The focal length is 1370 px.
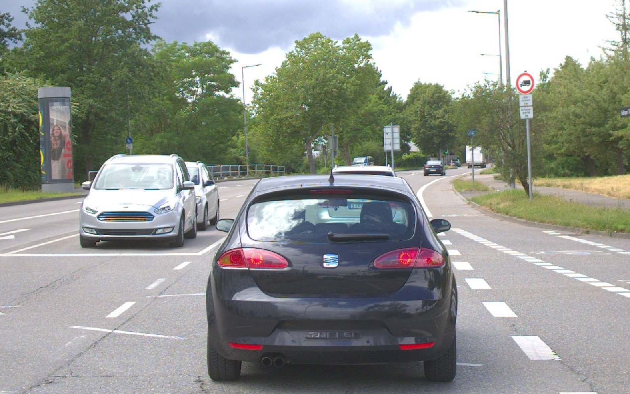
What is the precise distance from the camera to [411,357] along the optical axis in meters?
8.56

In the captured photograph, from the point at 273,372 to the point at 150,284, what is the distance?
918cm

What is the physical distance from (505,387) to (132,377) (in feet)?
8.96

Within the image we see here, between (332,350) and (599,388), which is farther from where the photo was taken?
(599,388)

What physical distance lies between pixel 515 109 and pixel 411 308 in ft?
102

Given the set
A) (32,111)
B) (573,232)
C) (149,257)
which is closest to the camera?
(149,257)

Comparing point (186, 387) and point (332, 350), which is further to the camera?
point (186, 387)

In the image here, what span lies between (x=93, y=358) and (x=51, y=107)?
183 ft

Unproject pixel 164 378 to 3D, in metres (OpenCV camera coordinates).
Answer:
(-1.11, 1.32, 10.10)

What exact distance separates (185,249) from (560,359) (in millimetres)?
14825

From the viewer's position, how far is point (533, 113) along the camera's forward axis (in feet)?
122

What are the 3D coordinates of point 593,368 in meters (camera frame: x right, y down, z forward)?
(2.14, 1.30, 10.54)

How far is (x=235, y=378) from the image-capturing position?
8.81 meters

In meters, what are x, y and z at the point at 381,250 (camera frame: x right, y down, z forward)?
(0.42, 0.33, 8.65)

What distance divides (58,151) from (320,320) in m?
54.5

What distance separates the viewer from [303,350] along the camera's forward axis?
8.57 metres

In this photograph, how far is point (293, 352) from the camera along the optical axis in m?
8.50

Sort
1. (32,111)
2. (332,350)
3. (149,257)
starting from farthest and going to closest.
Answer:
1. (32,111)
2. (149,257)
3. (332,350)

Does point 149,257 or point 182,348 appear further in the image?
point 149,257

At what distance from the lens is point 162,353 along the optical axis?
11392 millimetres

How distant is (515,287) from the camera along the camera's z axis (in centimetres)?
1733

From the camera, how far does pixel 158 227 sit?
79.4 ft

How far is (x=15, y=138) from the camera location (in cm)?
6432
